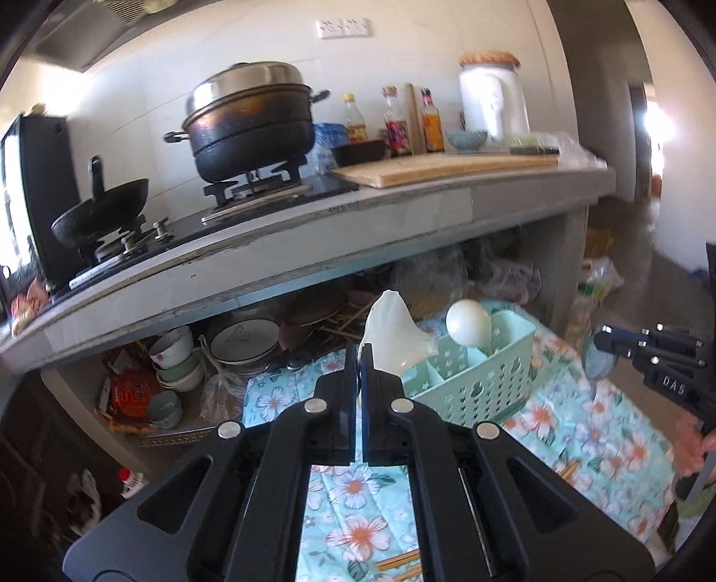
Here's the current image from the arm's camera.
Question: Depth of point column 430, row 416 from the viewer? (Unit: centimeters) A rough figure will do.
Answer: 7

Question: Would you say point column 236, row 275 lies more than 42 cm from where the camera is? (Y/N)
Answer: N

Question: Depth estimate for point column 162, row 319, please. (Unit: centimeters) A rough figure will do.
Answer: 32

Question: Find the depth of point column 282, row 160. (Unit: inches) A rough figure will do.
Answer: 19

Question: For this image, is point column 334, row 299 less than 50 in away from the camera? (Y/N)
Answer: Y

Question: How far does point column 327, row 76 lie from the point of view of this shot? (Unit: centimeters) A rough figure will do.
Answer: 70

